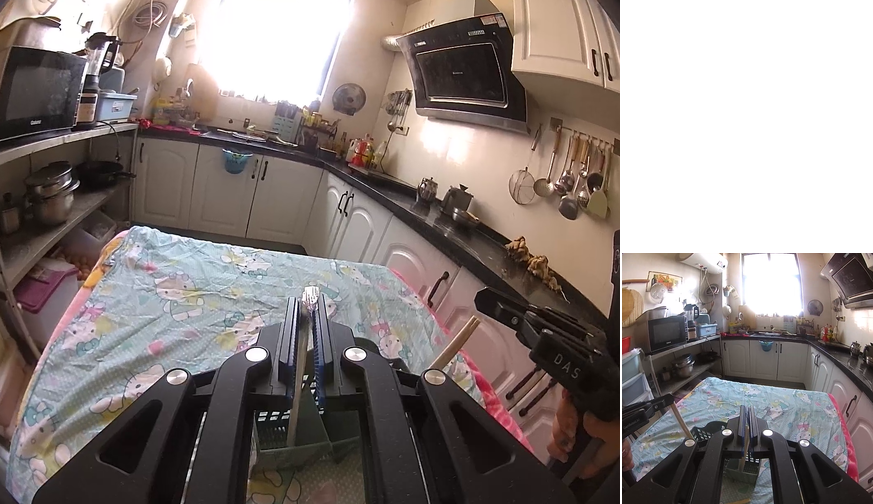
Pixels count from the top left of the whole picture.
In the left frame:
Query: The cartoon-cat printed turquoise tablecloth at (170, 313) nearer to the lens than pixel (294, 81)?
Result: Yep
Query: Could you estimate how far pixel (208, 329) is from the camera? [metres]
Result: Approximately 0.368 m.
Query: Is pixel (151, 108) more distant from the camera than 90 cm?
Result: Yep
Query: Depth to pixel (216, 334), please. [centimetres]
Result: The camera is 36.4 cm from pixel (216, 334).
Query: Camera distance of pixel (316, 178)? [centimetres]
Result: The depth is 165.9 cm.
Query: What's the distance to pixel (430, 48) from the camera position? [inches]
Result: I'd estimate 39.2 in.
